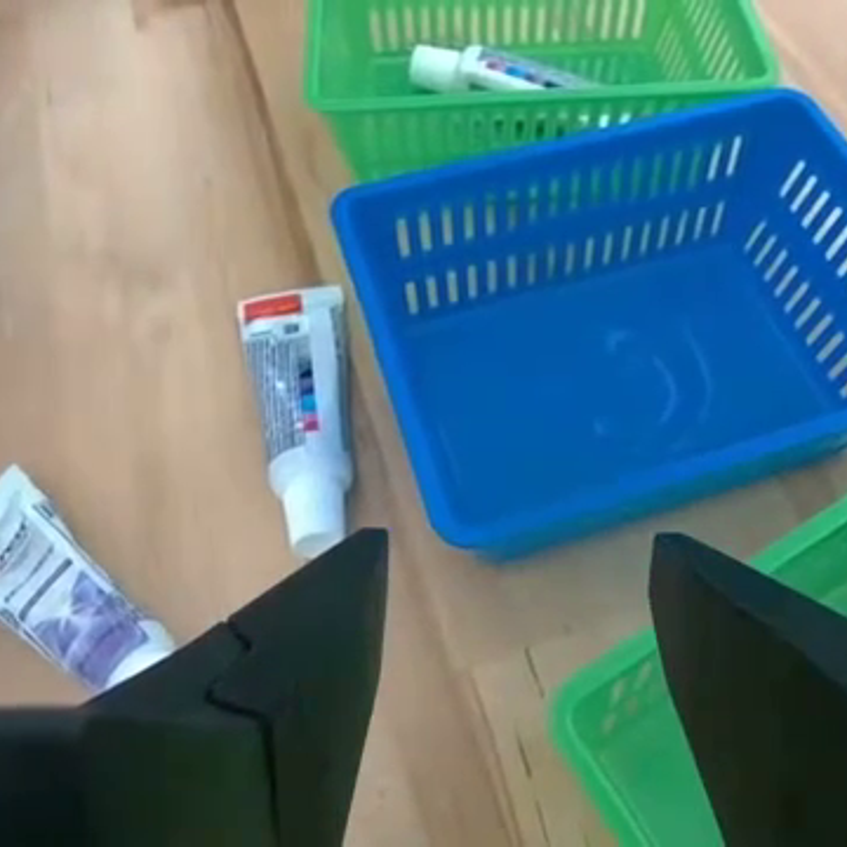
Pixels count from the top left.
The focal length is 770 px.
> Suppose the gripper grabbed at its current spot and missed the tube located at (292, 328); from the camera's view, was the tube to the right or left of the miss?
left
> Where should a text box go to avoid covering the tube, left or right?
right
